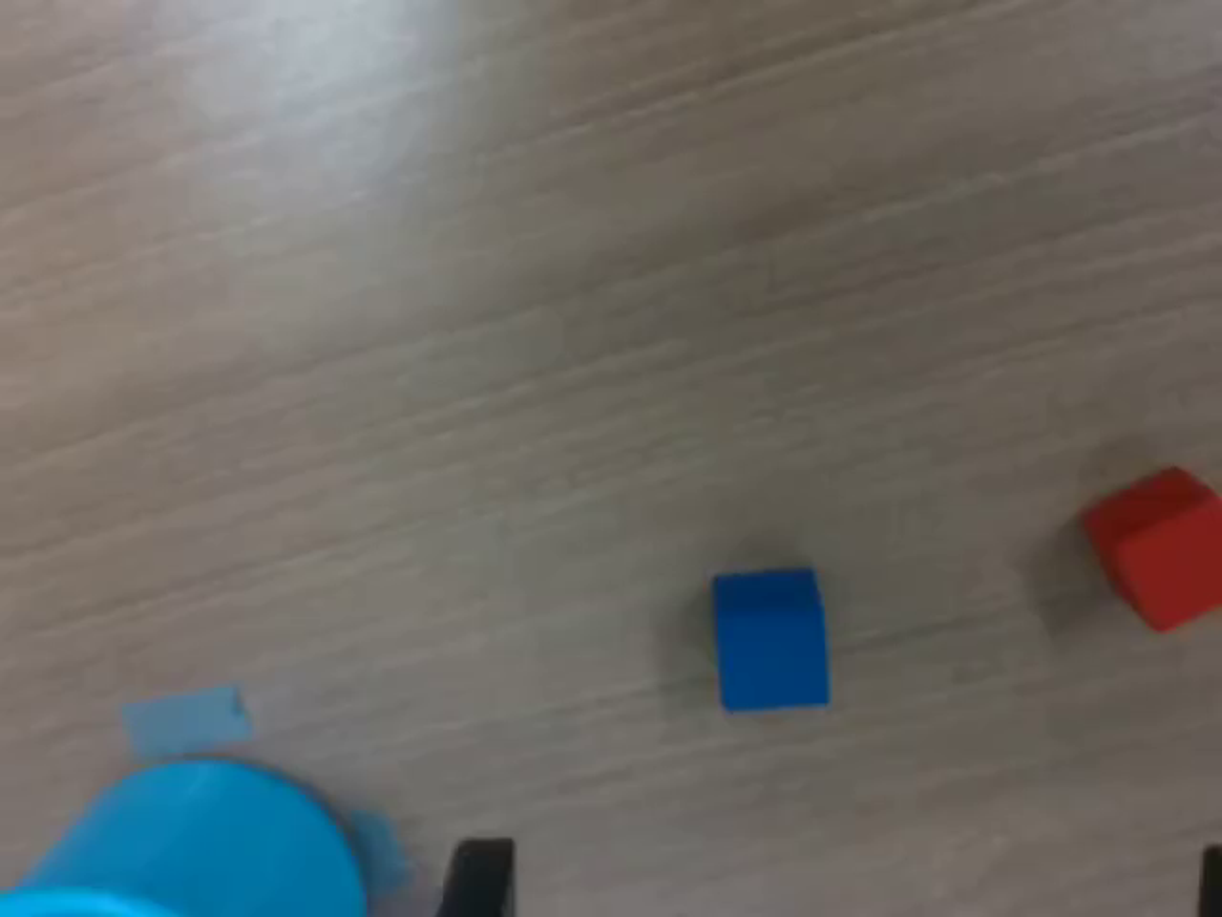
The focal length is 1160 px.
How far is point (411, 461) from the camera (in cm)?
29.3
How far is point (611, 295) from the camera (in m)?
0.280
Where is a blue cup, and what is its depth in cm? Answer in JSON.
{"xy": [191, 845], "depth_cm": 27.3}
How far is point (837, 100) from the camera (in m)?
0.267
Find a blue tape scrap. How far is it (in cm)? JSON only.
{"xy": [186, 719], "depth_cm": 31.4}
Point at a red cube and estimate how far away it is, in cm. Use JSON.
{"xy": [1158, 547], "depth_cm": 26.3}
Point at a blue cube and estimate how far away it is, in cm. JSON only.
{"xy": [770, 640], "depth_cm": 27.2}
